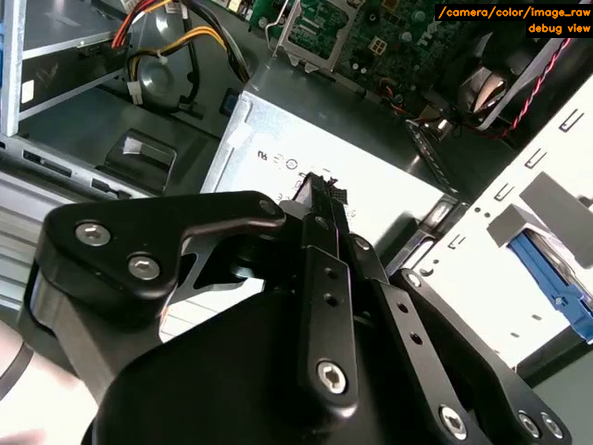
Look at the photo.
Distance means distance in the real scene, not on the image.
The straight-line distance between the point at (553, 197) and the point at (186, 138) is 0.33 m.
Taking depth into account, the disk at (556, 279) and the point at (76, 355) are 0.35 m apart.
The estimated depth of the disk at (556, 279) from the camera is 0.31 m.
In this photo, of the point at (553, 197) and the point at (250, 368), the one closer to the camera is the point at (250, 368).
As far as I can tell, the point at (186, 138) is 0.33 m from the camera.
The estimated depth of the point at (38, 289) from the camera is 0.07 m.
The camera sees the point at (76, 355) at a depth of 0.07 m.
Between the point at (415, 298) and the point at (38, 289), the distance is 0.10 m.
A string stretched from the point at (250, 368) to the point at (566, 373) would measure 2.17 m.
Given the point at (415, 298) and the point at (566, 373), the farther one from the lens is the point at (566, 373).
